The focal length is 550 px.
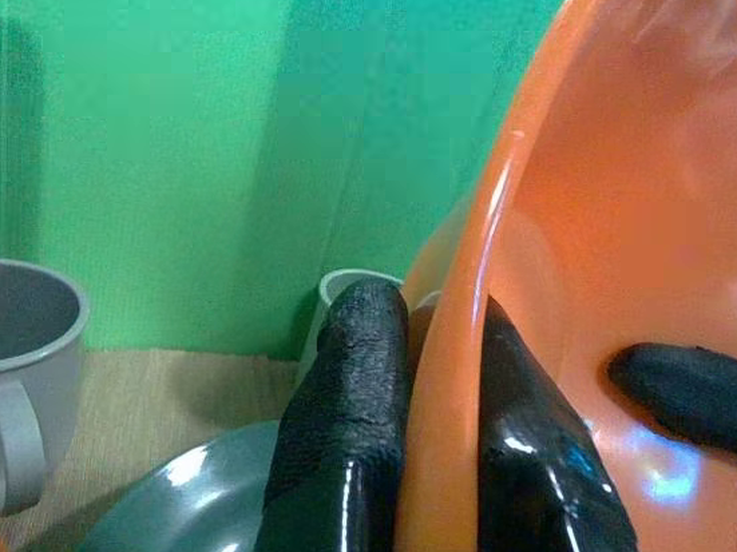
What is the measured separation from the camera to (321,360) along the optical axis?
2.74 inches

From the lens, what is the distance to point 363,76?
0.321 meters

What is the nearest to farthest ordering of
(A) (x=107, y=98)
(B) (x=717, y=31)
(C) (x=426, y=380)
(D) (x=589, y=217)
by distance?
(C) (x=426, y=380) < (B) (x=717, y=31) < (D) (x=589, y=217) < (A) (x=107, y=98)

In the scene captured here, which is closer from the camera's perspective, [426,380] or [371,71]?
[426,380]

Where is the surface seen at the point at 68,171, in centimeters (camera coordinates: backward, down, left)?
(-29.3, -5.7, 16.3)

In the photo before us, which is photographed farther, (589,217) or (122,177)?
(122,177)

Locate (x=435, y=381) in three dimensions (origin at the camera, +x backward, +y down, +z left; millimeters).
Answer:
(-60, 12, -7)

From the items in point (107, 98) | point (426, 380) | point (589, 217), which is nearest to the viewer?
point (426, 380)

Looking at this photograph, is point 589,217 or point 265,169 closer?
point 589,217

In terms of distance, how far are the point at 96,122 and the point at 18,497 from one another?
0.183 metres

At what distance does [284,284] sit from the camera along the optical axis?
0.373 m

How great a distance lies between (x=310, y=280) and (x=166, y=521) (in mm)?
183

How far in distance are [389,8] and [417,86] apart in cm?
4.8

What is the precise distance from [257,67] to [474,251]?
274mm

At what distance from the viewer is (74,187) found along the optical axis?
0.298 m

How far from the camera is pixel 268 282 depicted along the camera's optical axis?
370mm

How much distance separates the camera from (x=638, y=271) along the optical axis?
0.595 feet

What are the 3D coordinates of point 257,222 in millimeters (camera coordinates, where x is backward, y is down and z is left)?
(-345, -34, 70)

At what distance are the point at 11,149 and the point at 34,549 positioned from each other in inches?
7.57

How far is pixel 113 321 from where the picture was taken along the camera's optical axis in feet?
1.135

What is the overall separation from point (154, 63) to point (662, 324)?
26.6cm

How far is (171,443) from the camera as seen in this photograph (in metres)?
0.309

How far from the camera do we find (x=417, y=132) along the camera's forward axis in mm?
350
